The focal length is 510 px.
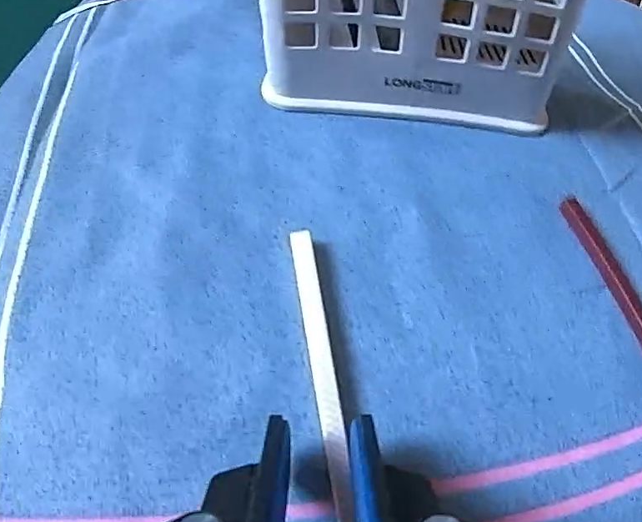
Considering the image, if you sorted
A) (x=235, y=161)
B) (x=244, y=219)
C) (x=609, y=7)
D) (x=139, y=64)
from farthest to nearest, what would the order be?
(x=609, y=7)
(x=139, y=64)
(x=235, y=161)
(x=244, y=219)

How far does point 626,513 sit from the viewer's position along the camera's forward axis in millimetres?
119

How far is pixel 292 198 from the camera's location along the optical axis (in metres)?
0.19

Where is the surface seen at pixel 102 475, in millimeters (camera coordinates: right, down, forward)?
(-61, 58, 123)

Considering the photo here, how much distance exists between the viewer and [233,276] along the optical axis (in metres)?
0.17

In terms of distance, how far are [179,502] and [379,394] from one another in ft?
0.21

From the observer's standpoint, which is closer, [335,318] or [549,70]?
[335,318]

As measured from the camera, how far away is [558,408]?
0.464 feet

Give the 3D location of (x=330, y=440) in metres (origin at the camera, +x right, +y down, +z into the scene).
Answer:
(0.003, 0.049, 0.134)

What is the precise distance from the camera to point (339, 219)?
0.615ft

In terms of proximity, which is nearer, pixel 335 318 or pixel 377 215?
pixel 335 318

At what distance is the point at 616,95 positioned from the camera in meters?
0.26

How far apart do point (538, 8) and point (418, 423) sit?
16.5 cm

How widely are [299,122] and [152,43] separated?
11.9 cm

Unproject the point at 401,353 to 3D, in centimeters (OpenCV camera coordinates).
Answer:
(2.4, 2.8, 15.3)

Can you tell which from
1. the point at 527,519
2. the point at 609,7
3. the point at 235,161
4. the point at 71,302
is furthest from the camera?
the point at 609,7

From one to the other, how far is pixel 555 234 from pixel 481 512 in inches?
4.50

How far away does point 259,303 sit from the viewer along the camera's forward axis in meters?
0.16

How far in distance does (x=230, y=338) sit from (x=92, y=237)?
0.233 feet

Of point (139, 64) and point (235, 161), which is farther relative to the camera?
point (139, 64)

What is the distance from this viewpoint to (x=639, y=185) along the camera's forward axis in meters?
0.21

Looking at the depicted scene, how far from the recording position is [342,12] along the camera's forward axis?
193 mm

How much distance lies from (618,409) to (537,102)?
0.468 ft
